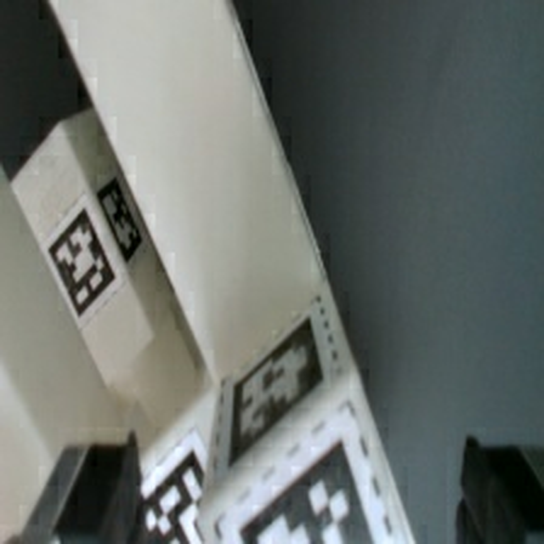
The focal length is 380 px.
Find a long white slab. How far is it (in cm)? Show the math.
Position in the image: (173, 86)
Endpoints: (134, 190), (272, 130)
Size in pixels = √((272 − 134)² + (190 − 130)²) = 150 px
Real size ≈ 3.1 cm
Distance from the camera = focal length × real size / size in pixels = 380 × 3.1 / 150 = 7.9 cm
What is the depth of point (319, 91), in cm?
18.1
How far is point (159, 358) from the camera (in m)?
0.166
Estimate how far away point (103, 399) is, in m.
0.115
